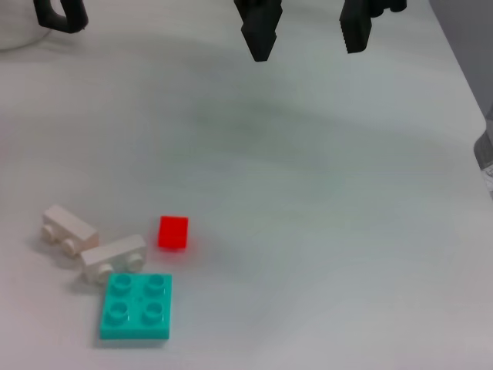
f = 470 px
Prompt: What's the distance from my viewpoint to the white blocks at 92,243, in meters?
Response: 0.248

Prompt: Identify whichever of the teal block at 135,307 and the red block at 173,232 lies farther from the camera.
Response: red block

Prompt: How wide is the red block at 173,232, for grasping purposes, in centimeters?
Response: 1.7

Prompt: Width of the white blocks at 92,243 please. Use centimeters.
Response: 1.7

